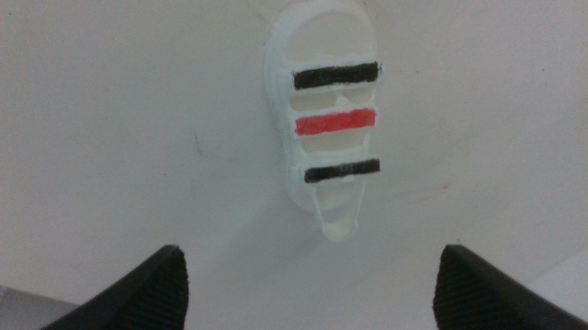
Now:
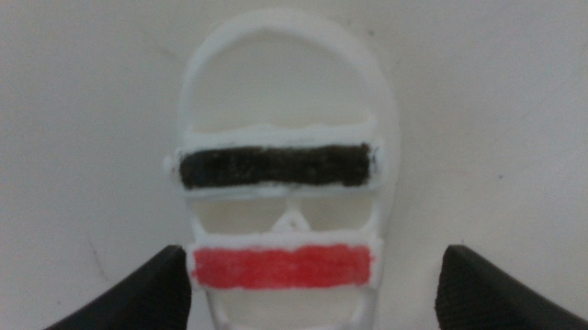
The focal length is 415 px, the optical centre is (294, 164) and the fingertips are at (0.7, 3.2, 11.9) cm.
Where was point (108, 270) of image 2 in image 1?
[203, 148]
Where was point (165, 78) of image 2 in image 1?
[258, 30]
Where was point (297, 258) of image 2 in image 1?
[351, 115]
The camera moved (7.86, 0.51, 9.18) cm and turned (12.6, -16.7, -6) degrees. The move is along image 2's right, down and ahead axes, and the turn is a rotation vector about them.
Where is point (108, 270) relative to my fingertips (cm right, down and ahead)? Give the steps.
Same point in image 1: (203, 148)
Lens distortion: small
With the camera's turn undone = (203, 148) rotated by (-12.6, 16.7, 6) degrees = (323, 237)
Parallax in x = 323 - 108 = 215 px
Pixels from centre = 323 - 294 = 29 px
Depth = (focal length * move right - pixels from centre * move ahead) / parallax = (415 * 7.86 - 29 * 9.18) / 215 = (3261.9 - 266.22) / 215 = 2995.68 / 215 = 13.9 cm
Right of the camera = (x - centre x) * depth / focal length = (108 - 294) * 13.9 / 415 = -6.2 cm
Down from the camera = (y - centre y) * depth / focal length = (270 - 164) * 13.9 / 415 = 3.6 cm
From the fingertips = (right, down, depth) - fingertips = (-6.2, 3.6, 13.9) - (0.7, 3.2, 11.9) = (-6.9, 0.4, 2.0) cm
Between the fingers? no
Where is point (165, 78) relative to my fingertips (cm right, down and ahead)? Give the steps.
Same point in image 1: (258, 30)
Lens distortion: small
With the camera's turn undone = (258, 30) rotated by (-12.6, 16.7, 6) degrees = (389, 128)
Parallax in x = 389 - 165 = 224 px
Pixels from centre = 389 - 294 = 95 px
Depth = (focal length * move right - pixels from centre * move ahead) / parallax = (415 * 7.86 - 95 * 9.18) / 224 = (3261.9 - 872.1) / 224 = 2389.8 / 224 = 10.7 cm
Right of the camera = (x - centre x) * depth / focal length = (165 - 294) * 10.7 / 415 = -3.3 cm
Down from the camera = (y - centre y) * depth / focal length = (78 - 164) * 10.7 / 415 = -2.2 cm
From the fingertips = (right, down, depth) - fingertips = (-3.3, -2.2, 10.7) - (0.7, 3.2, 11.9) = (-4.0, -5.4, -1.2) cm
Between the fingers? no
